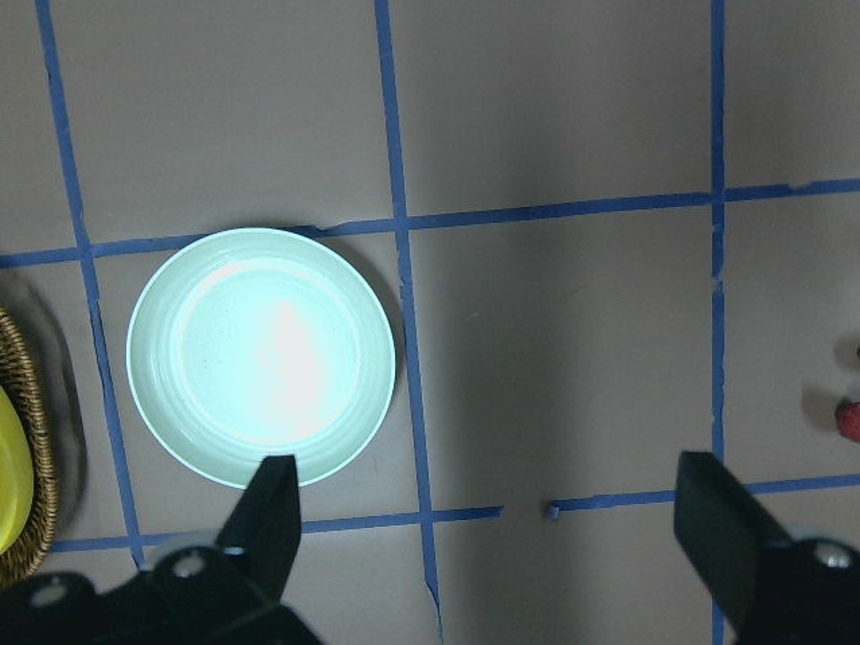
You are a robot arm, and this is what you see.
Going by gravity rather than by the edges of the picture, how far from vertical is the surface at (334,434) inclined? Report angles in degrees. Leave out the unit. 65
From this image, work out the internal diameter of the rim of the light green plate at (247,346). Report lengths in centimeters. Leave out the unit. 18.6
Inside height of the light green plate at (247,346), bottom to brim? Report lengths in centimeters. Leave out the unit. 1.7
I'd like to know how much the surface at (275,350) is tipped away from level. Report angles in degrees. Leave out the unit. 0
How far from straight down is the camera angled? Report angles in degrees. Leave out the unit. 10
